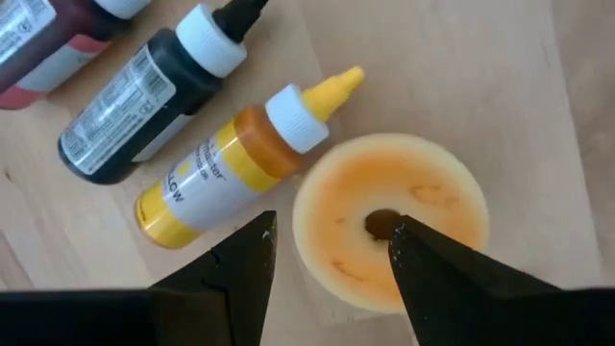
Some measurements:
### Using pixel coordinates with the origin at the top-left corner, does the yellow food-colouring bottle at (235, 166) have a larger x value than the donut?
No

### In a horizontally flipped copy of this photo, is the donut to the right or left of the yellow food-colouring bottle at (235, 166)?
Left

